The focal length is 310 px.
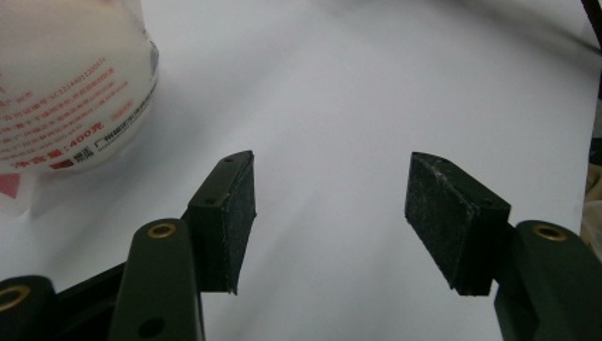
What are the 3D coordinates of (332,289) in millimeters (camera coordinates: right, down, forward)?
(18, 65, 170)

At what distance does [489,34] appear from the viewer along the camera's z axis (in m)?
0.306

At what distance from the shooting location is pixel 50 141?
0.409 ft

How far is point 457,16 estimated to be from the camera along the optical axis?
31.0 cm

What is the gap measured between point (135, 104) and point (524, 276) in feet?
0.555

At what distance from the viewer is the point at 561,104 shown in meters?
0.284

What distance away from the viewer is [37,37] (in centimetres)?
9.9

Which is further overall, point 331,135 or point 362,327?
point 331,135

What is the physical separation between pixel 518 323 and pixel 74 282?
0.174 meters

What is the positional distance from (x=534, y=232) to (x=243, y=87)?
0.189 metres

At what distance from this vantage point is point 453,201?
78mm

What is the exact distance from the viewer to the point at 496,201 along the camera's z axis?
0.073 meters

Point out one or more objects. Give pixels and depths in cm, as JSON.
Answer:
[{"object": "pouch", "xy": [64, 85], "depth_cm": 11.2}]

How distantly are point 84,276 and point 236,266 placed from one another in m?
0.113

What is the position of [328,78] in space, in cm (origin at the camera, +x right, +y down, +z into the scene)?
(2.1, -7.0, 23.6)

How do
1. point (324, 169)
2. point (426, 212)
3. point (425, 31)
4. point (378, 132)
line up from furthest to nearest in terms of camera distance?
1. point (425, 31)
2. point (378, 132)
3. point (324, 169)
4. point (426, 212)

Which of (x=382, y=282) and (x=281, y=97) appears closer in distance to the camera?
(x=382, y=282)

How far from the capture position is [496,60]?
0.292 metres
